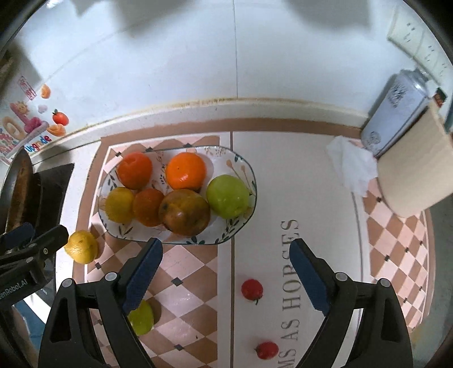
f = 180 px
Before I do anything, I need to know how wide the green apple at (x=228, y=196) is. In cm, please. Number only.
5
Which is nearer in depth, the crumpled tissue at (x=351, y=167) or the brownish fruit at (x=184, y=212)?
brownish fruit
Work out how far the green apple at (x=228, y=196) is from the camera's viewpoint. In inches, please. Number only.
8
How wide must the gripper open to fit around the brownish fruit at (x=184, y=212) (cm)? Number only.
6
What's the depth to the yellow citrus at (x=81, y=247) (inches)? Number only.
8
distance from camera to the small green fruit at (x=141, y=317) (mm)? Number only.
175
